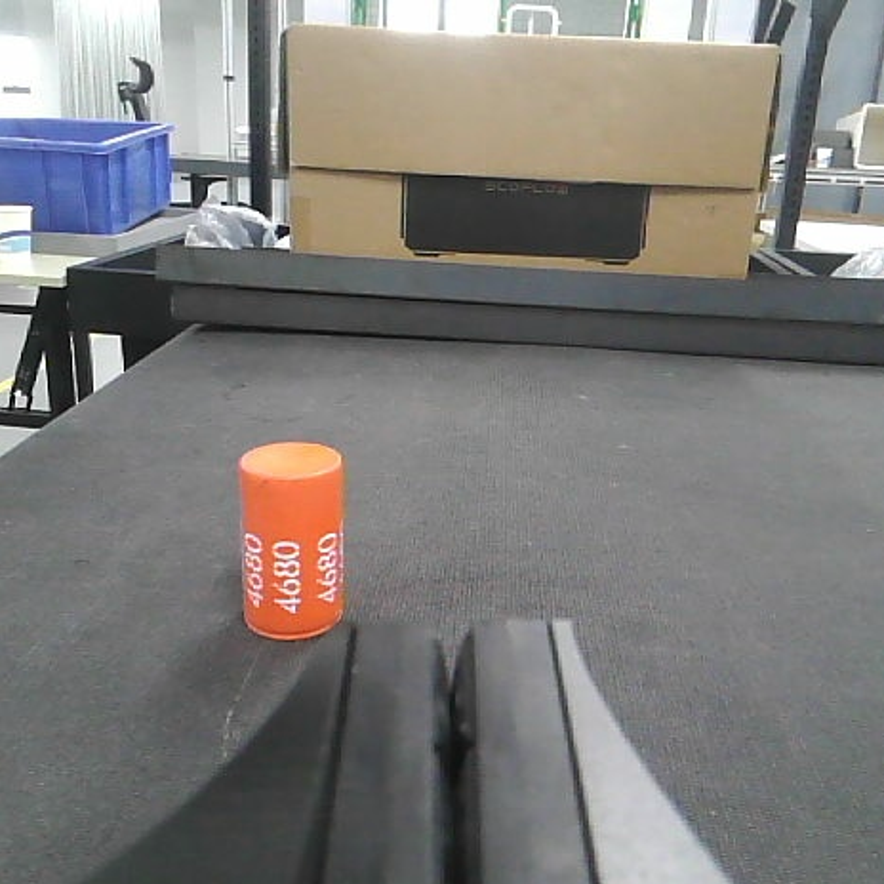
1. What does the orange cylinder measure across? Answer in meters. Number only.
0.043
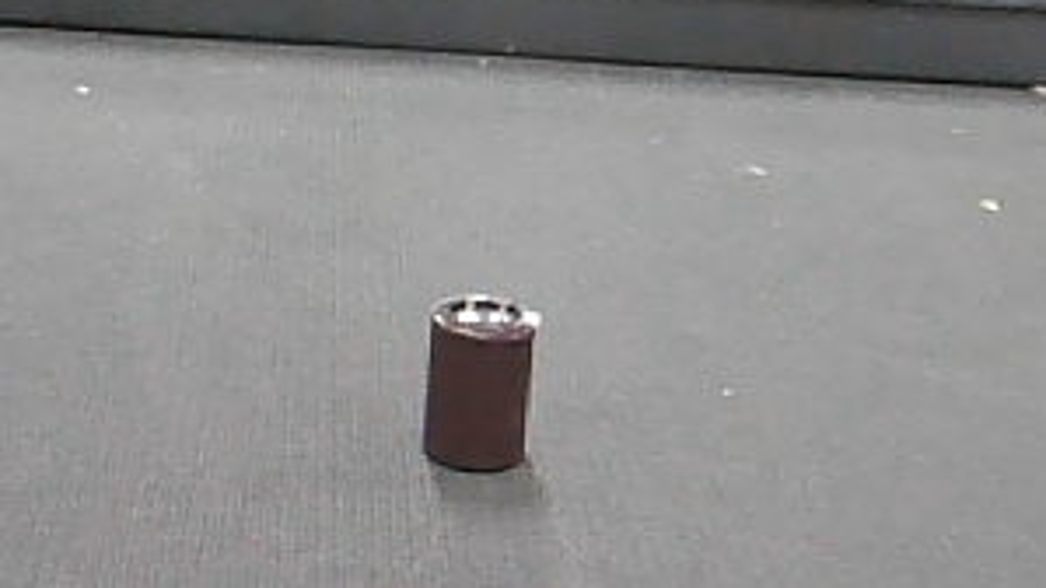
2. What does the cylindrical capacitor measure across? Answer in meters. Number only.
0.027
